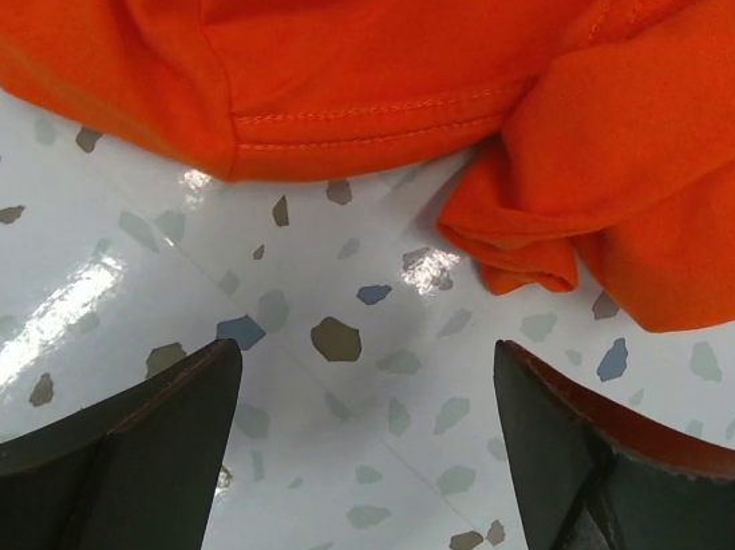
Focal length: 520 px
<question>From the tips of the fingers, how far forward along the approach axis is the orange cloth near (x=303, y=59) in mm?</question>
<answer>61 mm from the fingertips.</answer>
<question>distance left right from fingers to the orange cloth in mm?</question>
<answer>Looks like 17 mm to the left.</answer>
